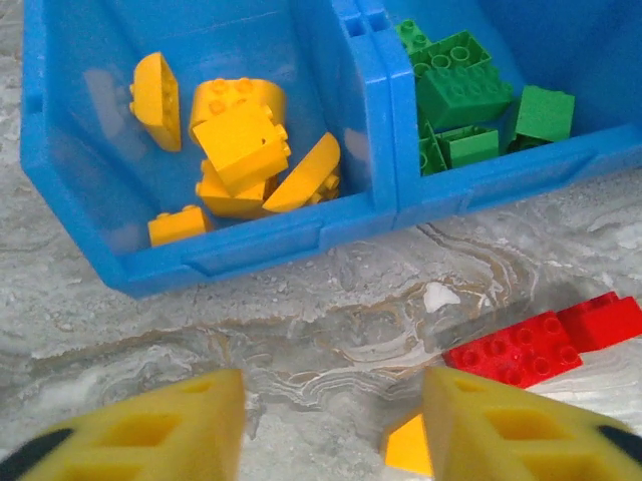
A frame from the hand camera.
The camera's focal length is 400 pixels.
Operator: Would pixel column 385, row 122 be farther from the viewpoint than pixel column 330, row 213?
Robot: nope
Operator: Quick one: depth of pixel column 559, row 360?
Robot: About 20.4cm.
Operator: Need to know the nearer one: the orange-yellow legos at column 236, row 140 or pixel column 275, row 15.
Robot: The nearer one is the orange-yellow legos at column 236, row 140.
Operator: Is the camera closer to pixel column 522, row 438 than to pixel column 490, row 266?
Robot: yep
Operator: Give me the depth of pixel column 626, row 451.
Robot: Around 5.6cm.
